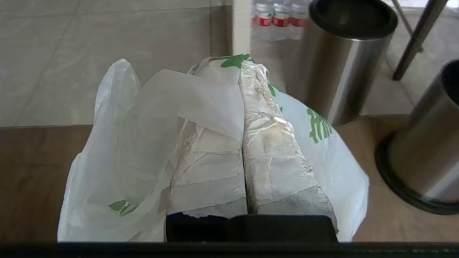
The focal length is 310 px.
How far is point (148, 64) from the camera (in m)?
1.11
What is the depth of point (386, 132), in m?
0.87
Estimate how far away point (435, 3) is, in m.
0.79
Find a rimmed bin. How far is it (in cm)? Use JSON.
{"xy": [343, 52], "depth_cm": 71.6}
